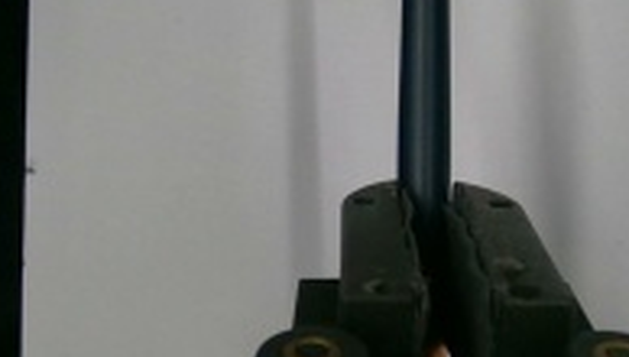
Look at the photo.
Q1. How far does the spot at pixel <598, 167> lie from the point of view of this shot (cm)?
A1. That's 17 cm.

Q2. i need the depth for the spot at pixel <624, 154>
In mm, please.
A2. That's 174 mm.

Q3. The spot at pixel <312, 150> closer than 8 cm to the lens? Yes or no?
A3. no

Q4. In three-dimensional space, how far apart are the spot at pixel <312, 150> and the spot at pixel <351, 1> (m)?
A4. Straight line: 0.04 m.

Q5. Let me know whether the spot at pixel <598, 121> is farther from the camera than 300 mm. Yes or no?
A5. no

